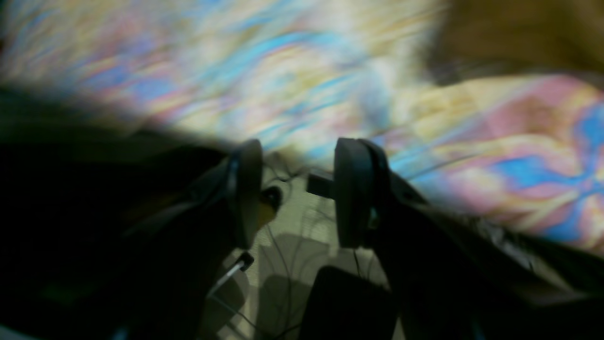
(1) How far from the camera would you say the spot at pixel (84,285) is?
Solution: Roughly 4.7 centimetres
(2) Please determine how far apart the spot at pixel (84,285) and the spot at pixel (170,221) are.
Solution: Roughly 2.2 centimetres
(3) What's the distance from my viewpoint to the spot at pixel (170,221)?
Solution: Roughly 6.6 centimetres
